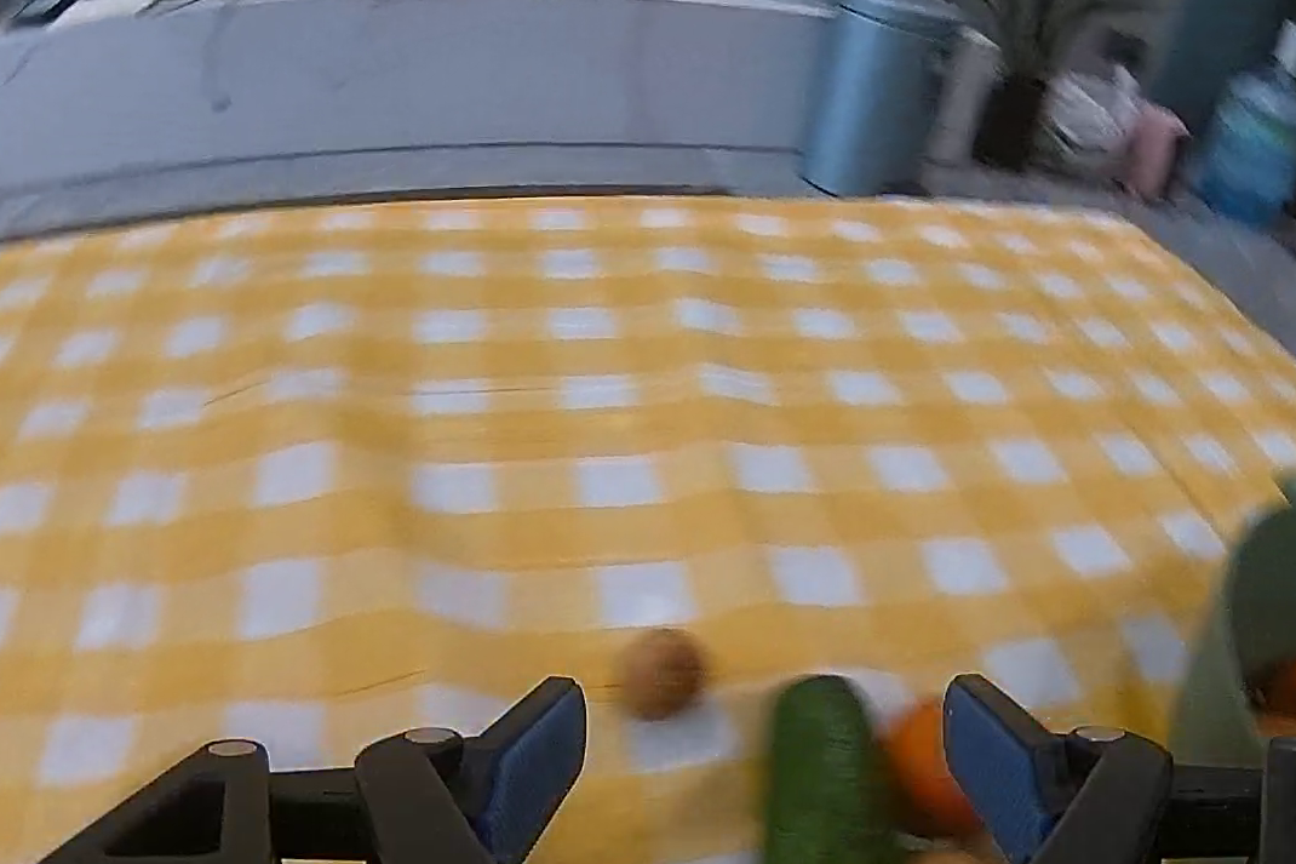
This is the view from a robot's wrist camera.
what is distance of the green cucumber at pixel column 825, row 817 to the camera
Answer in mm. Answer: 212 millimetres
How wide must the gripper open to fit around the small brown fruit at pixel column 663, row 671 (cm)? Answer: 2.9 centimetres
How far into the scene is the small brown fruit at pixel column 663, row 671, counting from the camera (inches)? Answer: 10.0 inches
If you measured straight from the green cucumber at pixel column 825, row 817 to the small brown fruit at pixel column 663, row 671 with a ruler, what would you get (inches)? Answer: 2.6 inches
